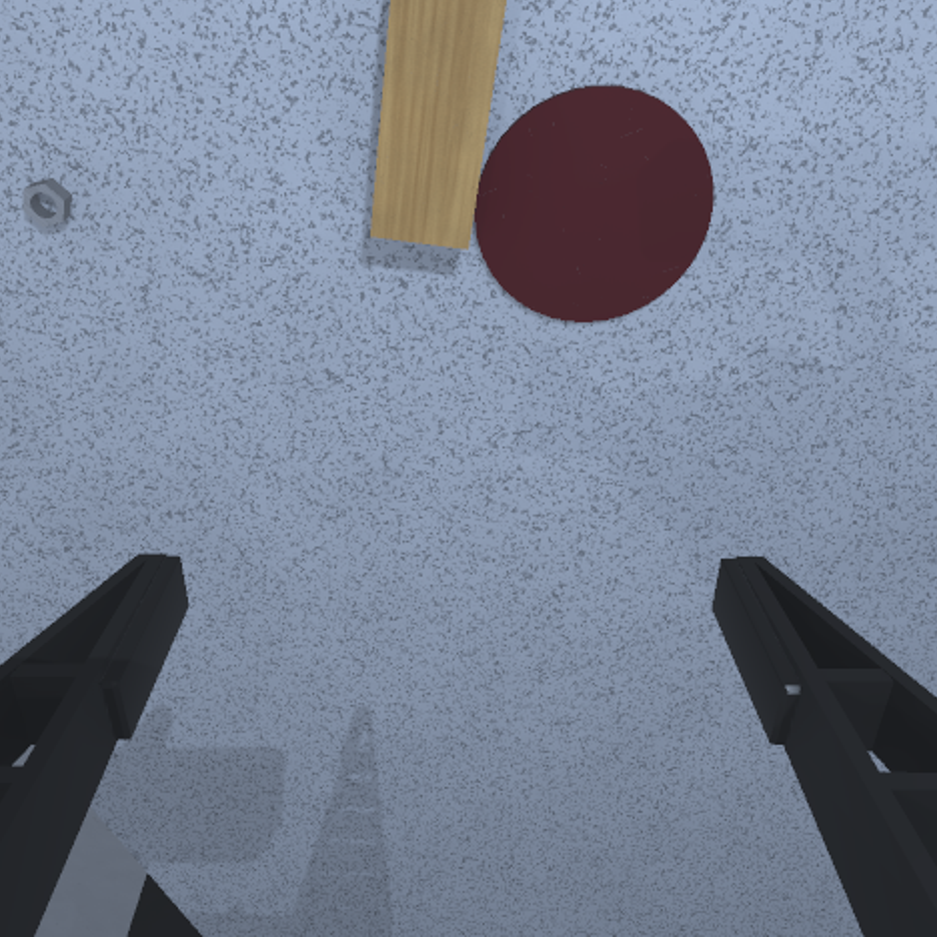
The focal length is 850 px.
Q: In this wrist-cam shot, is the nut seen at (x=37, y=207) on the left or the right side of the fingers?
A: left
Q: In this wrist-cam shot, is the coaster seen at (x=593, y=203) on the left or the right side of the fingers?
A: right
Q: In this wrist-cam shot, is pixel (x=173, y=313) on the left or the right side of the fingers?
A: left
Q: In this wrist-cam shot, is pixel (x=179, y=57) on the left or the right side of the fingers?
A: left
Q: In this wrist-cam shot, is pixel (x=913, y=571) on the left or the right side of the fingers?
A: right
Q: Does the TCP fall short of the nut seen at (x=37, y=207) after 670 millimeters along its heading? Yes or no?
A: no
